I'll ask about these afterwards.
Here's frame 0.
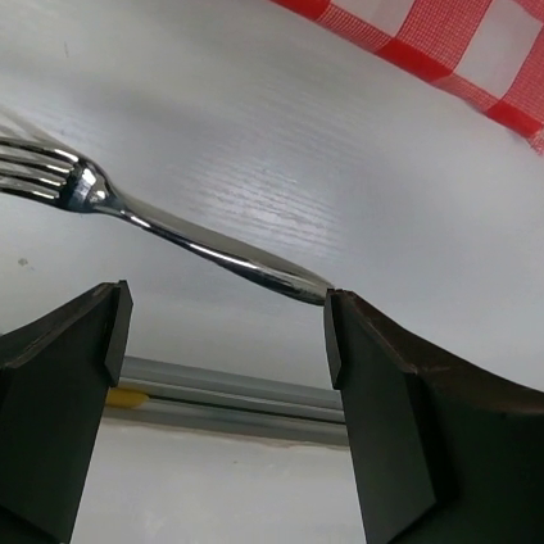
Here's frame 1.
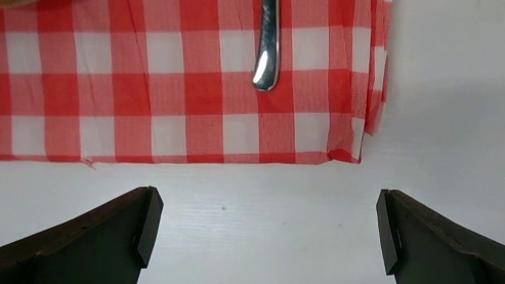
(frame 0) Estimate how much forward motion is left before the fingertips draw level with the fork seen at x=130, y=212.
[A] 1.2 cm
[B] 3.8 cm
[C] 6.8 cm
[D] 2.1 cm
C

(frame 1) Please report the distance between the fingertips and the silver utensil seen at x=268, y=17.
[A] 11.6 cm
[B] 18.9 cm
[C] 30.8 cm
B

